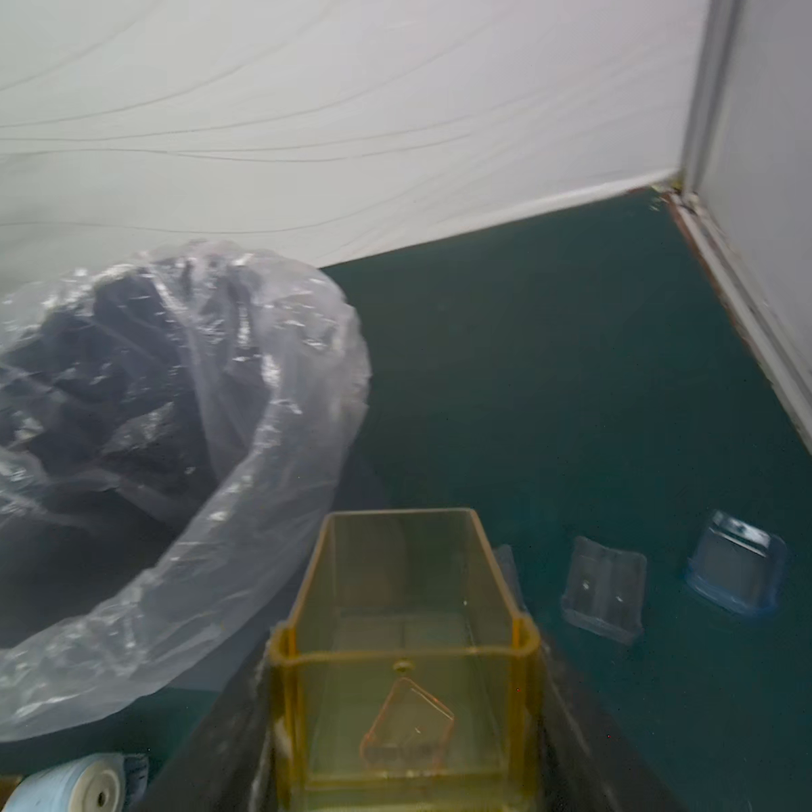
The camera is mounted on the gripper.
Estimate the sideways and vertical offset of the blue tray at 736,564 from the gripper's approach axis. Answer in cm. right 26.9, then down 19.1
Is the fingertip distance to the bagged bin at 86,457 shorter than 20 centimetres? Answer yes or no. no
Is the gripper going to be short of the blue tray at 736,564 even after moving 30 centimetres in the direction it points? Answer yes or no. no
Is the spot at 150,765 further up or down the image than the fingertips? down
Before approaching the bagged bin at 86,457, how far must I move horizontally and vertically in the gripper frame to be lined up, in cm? left 21.7, then down 8.6
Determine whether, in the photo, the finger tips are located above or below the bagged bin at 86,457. below
